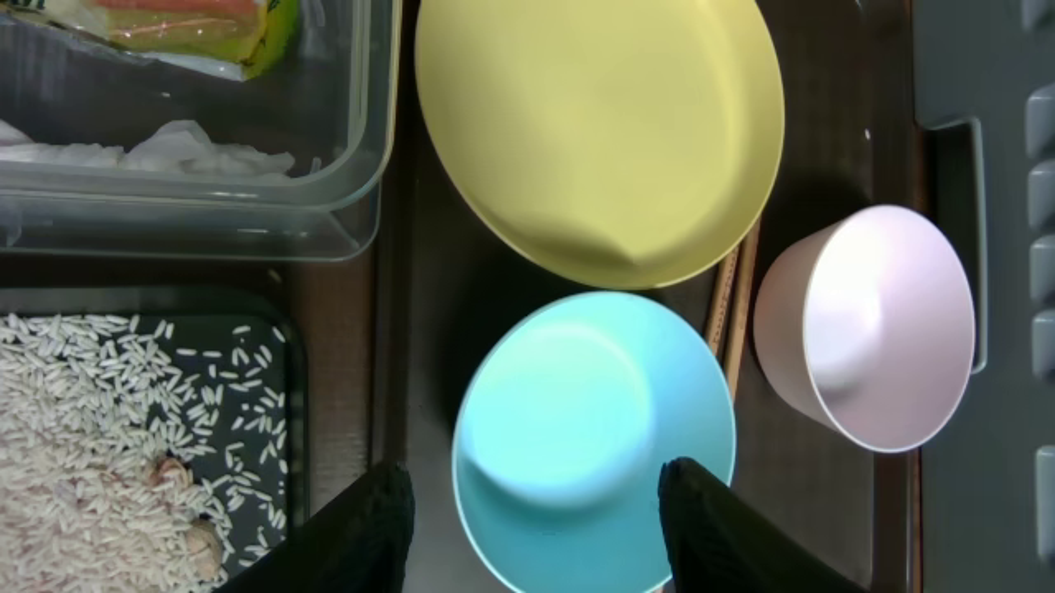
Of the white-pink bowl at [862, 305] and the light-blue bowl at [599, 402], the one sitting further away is the white-pink bowl.
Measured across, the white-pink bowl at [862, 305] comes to 11.4 cm.
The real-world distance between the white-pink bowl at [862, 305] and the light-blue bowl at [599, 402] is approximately 17.3 cm.
